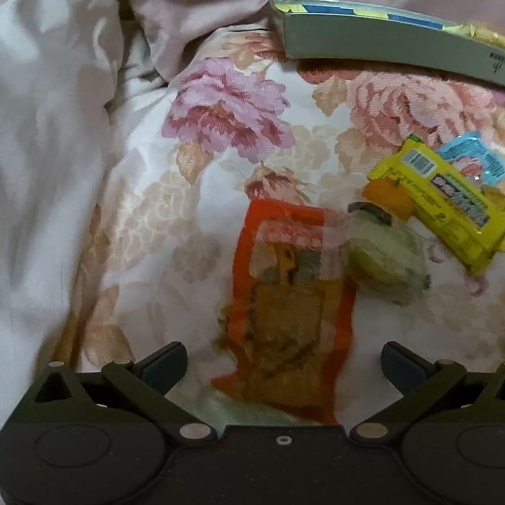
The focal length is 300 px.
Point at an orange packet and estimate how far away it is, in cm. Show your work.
Pixel: (289, 305)
Opposite edges: (232, 299), (351, 321)
Apparent size = √((351 - 232)² + (321 - 299)²) = 121 px
Physical size ≈ 6.5 cm
Depth = focal length · physical size / apparent size = 300 · 6.5 / 121 = 16.1 cm
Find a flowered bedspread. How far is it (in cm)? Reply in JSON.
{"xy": [241, 99], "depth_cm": 20.8}
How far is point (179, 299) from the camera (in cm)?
17.3
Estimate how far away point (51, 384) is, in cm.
6.7
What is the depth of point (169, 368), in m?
0.116
